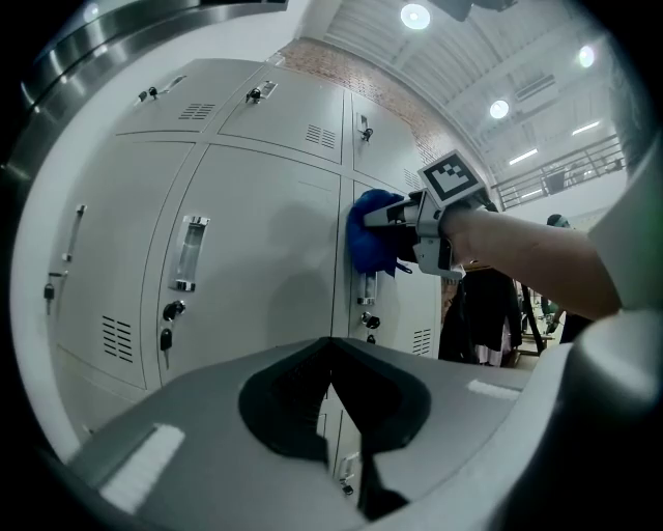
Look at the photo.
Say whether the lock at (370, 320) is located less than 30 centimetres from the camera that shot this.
Yes.
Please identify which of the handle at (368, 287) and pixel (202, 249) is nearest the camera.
Pixel (202, 249).
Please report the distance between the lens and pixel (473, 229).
Around 14.8 centimetres.
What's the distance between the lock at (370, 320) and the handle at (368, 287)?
Around 6.0 centimetres.
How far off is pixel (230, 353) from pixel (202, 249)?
Around 15.0 centimetres.
